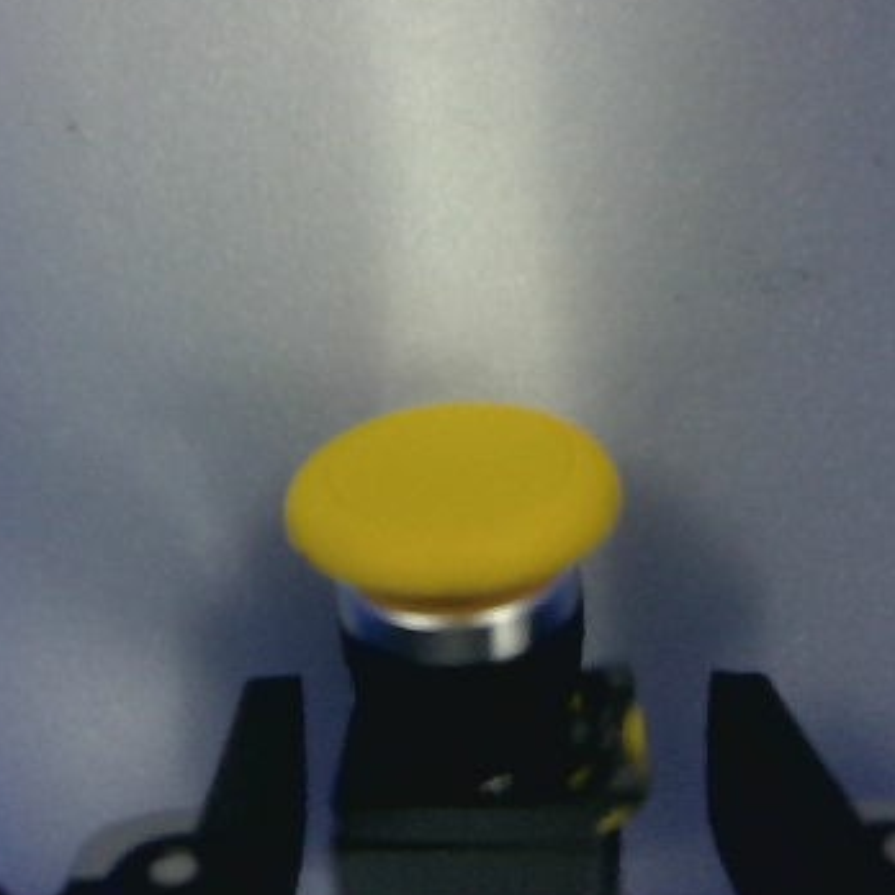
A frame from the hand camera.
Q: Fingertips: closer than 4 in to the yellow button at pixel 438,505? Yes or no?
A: yes
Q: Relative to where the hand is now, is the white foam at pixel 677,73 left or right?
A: Right, judging by the image.
